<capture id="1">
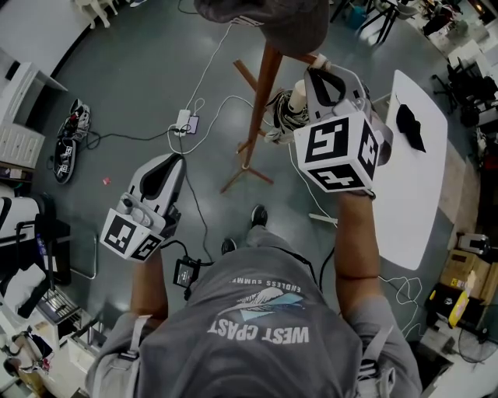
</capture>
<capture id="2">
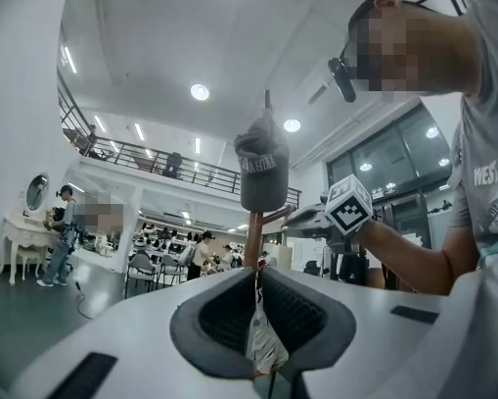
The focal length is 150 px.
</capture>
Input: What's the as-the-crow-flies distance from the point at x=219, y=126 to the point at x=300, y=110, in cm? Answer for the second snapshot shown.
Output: 249 cm.
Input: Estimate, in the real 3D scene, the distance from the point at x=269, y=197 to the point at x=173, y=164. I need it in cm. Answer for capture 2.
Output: 449 cm.
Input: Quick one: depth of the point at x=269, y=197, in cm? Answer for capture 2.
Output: 29 cm.
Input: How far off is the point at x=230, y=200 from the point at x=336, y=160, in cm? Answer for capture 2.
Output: 350 cm.
